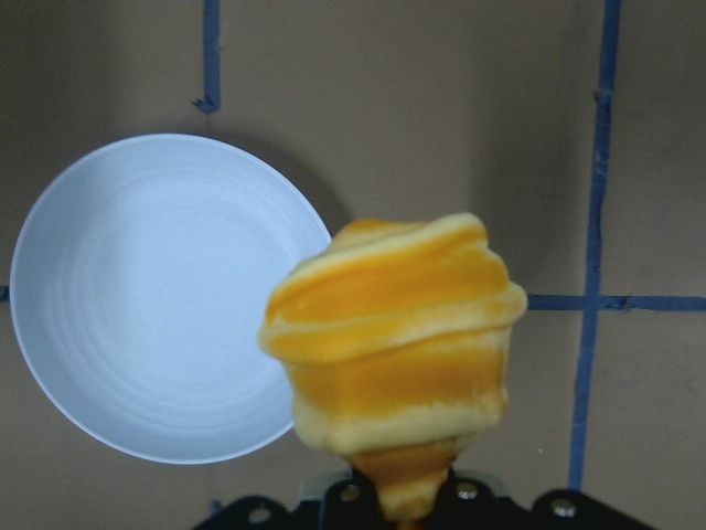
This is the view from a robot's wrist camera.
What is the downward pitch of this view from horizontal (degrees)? 81°
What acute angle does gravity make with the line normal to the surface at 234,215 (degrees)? 6°
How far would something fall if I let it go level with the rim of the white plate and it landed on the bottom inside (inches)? 1.1 inches
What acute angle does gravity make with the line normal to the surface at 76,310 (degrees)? 34°
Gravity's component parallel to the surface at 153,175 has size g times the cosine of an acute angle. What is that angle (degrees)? 58°
